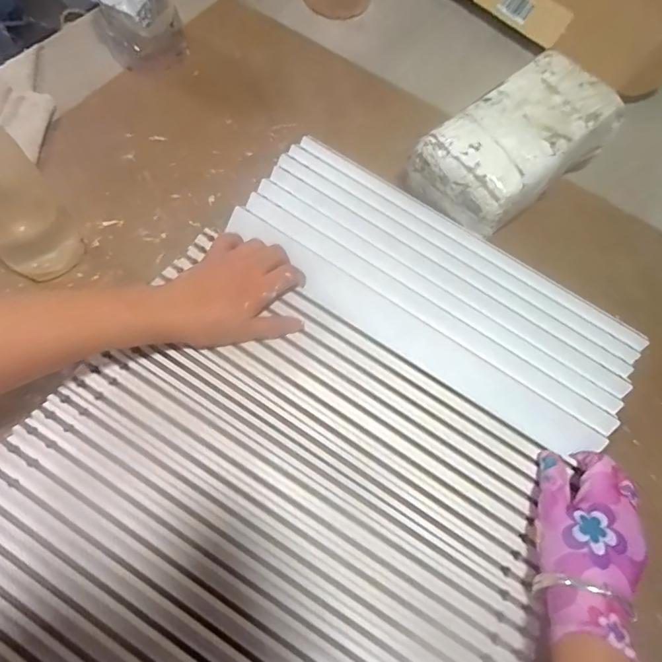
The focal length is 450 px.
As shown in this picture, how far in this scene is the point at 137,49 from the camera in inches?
23.17

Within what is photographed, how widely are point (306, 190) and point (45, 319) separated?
0.299m

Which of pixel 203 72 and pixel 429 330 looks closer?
pixel 429 330

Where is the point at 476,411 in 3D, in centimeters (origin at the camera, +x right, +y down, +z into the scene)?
(13.4, 7.5, 42.0)

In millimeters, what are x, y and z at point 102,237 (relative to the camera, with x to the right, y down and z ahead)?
(-250, -102, 495)

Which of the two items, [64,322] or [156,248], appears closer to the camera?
[64,322]

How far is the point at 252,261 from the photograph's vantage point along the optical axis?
0.417 metres

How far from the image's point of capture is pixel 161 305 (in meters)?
0.366

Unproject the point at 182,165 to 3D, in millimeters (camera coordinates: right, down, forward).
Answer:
(-177, -197, 541)

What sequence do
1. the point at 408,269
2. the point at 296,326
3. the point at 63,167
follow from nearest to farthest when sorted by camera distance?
the point at 296,326, the point at 408,269, the point at 63,167

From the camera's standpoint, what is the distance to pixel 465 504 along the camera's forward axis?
1.264 ft

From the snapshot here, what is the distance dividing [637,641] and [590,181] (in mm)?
526

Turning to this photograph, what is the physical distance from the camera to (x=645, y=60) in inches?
23.55

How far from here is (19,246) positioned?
0.431m

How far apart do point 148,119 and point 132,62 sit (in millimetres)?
106

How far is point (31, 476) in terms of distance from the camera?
361 mm

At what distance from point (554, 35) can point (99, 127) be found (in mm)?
636

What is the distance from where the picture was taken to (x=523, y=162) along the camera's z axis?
17.90 inches

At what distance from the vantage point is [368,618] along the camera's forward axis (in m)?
0.350

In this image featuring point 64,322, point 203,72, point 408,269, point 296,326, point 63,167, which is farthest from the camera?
point 203,72

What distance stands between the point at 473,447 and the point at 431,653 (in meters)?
0.161

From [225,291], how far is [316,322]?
0.090 meters

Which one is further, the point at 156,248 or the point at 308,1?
the point at 308,1
